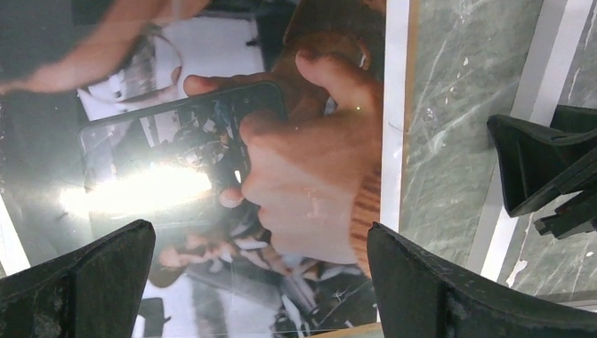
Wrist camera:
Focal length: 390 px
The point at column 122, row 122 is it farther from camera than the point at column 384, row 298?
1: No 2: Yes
2

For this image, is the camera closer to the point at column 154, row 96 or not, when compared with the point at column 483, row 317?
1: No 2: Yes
1

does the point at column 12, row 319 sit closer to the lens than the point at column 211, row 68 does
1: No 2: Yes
2

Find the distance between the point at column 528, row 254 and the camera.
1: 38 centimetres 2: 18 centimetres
1

